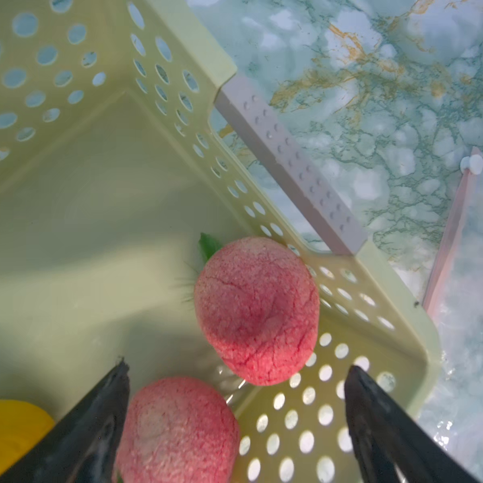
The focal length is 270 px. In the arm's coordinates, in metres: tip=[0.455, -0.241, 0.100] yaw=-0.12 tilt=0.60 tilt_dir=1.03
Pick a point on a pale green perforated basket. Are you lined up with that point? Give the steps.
Pale green perforated basket: pixel (35, 172)
Where the gripper would land if it went straight down: (212, 347)
Error right in the picture ≈ -0.094 m
Error up in the picture ≈ 0.084 m
Picture right, in the arm's axes = (cos(yaw), sin(yaw)) = (cos(-0.12), sin(-0.12)) = (0.993, -0.120)
Picture up, in the arm's axes = (-sin(yaw), cos(yaw)) = (0.120, 0.993)
Move = error right × picture right + error up × picture up = -0.094 × (0.993, -0.120) + 0.084 × (0.120, 0.993) = (-0.083, 0.095) m
New position = tip + move = (0.455, -0.241) + (-0.083, 0.095) = (0.372, -0.146) m
Length of the move = √((-0.083)² + 0.095²) = 0.126 m
Lined up (within 0.02 m)? 0.126 ≥ 0.02, so no
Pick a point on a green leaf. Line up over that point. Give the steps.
Green leaf: pixel (204, 244)
Where the gripper would land if it went straight down: (212, 347)
Error right in the picture ≈ 0.004 m
Error up in the picture ≈ 0.046 m
Picture right, in the arm's axes = (cos(yaw), sin(yaw)) = (cos(-0.12), sin(-0.12)) = (0.993, -0.120)
Picture up, in the arm's axes = (-sin(yaw), cos(yaw)) = (0.120, 0.993)
Move = error right × picture right + error up × picture up = 0.004 × (0.993, -0.120) + 0.046 × (0.120, 0.993) = (0.009, 0.045) m
New position = tip + move = (0.455, -0.241) + (0.009, 0.045) = (0.464, -0.196) m
Length of the move = √(0.009² + 0.045²) = 0.046 m
Lined up before the move (within 0.02 m)? 0.046 ≥ 0.02, so no
